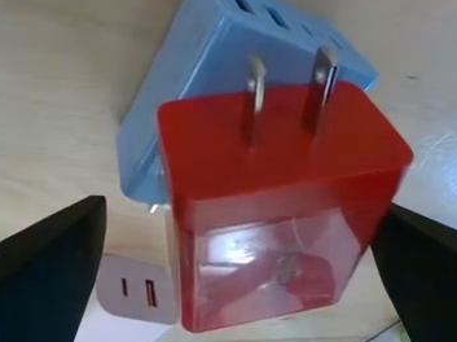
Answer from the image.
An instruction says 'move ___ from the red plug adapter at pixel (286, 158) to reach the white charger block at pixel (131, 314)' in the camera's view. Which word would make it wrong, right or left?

Right

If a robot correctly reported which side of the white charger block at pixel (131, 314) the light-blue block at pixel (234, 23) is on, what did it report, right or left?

Right

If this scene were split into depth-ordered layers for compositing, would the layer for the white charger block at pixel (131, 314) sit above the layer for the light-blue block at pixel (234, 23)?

No

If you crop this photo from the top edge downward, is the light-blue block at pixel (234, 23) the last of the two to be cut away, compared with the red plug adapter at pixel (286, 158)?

No

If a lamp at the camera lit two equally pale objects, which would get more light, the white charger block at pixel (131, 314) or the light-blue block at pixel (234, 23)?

The light-blue block

